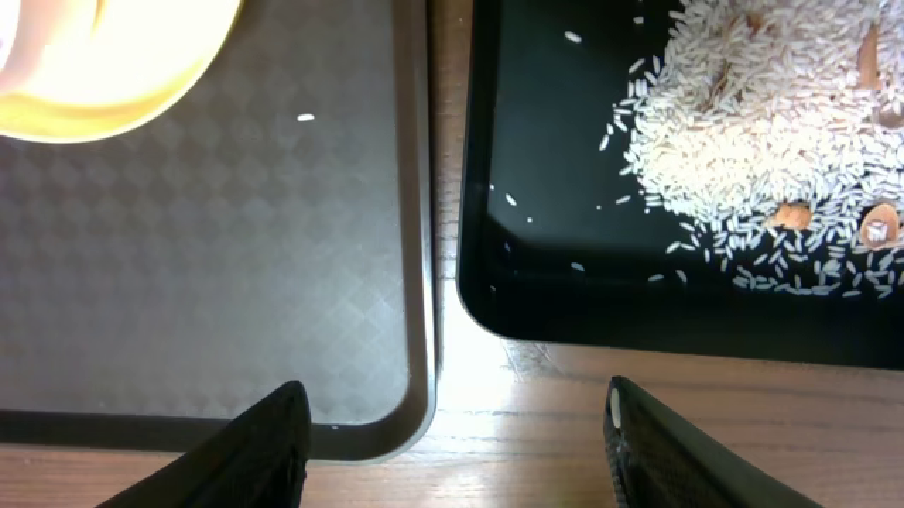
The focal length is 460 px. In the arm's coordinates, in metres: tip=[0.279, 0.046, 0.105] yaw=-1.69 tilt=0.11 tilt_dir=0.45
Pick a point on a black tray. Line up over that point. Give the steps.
Black tray: pixel (547, 82)
Where the gripper would land: (461, 276)
Offset right in the picture: about 0.030 m
Offset up in the picture: about 0.068 m
Picture right, in the arm's axes = (cos(yaw), sin(yaw)) = (cos(-1.69), sin(-1.69)) = (-0.119, -0.993)
Picture up, in the arm's axes = (-sin(yaw), cos(yaw)) = (0.993, -0.119)
Move = offset right * picture right + offset up * picture up = 0.030 * (-0.119, -0.993) + 0.068 * (0.993, -0.119) = (0.064, -0.038) m
New position = tip + move = (0.279, 0.046) + (0.064, -0.038) = (0.343, 0.008) m
Length of the move = sqrt(0.064^2 + (-0.038)^2) = 0.074 m
Lined up already (within 0.02 m)? 0.074 >= 0.02, so no
